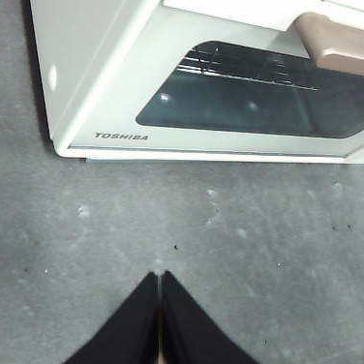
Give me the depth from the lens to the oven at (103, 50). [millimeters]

About 227 mm.

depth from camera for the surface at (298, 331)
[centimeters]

Roughly 38.4 cm from the viewpoint.

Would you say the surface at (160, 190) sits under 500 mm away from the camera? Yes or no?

Yes

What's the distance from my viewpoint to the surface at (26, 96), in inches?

About 13.7 in.

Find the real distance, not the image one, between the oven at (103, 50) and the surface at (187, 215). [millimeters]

It's about 185 mm.

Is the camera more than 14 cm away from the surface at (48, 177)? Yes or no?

Yes

